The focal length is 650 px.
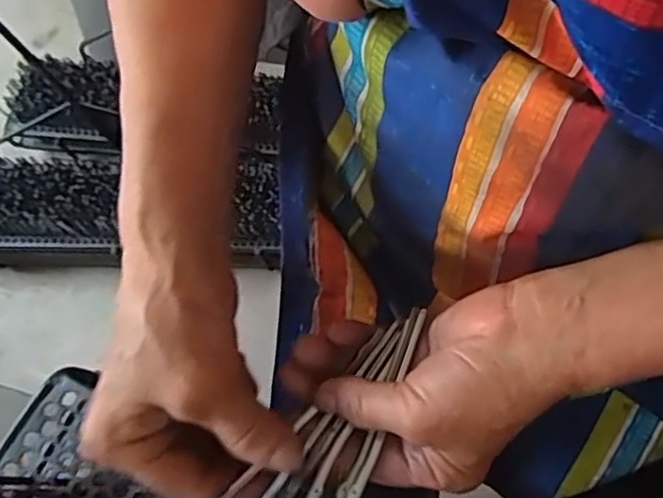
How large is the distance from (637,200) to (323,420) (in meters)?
0.177

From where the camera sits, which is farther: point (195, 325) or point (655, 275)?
point (195, 325)

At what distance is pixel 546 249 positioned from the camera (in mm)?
303

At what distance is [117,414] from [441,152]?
0.176m

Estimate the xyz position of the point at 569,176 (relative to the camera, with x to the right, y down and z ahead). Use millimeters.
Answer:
(101, -31, 259)

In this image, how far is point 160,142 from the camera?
31.3 centimetres

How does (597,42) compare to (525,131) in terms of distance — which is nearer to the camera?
(597,42)

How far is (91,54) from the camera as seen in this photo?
1.131 metres

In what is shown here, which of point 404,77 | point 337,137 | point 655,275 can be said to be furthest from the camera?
point 337,137

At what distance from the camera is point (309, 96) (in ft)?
1.321

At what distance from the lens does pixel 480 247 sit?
312 mm

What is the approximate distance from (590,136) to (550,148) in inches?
0.74

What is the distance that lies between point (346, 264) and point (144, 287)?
5.04 inches

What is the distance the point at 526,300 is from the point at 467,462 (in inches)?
3.07

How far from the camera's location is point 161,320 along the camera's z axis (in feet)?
0.939

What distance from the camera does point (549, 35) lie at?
0.217 m

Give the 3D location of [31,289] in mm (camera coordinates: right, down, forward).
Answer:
(-440, 62, 1110)

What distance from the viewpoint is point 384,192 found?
1.148 ft

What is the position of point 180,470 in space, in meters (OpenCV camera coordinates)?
(-0.062, 0.096, 0.301)

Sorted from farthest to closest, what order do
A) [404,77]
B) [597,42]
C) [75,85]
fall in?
1. [75,85]
2. [404,77]
3. [597,42]

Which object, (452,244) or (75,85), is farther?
(75,85)

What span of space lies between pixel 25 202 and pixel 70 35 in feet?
1.299

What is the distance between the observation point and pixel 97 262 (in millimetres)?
1146
